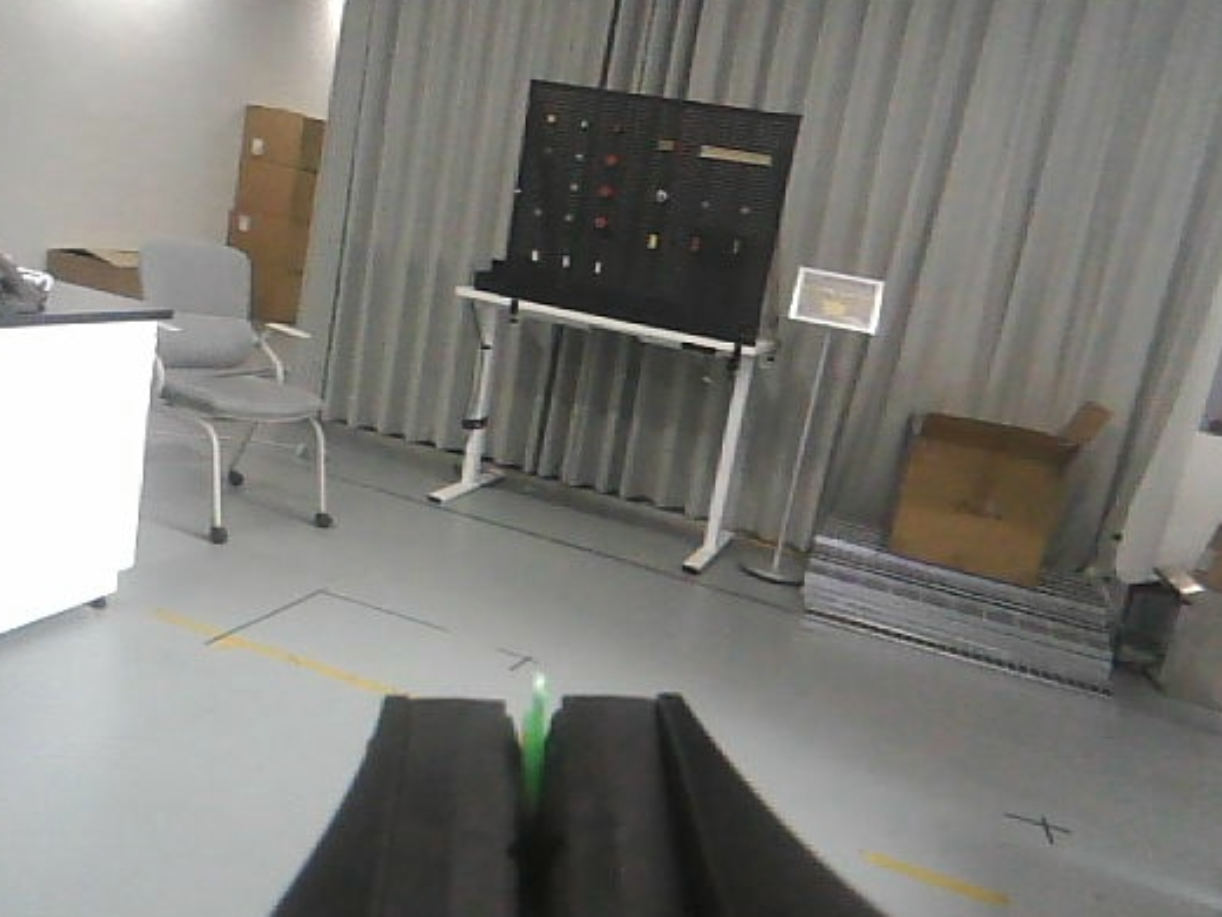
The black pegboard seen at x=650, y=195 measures 0.93 m across.
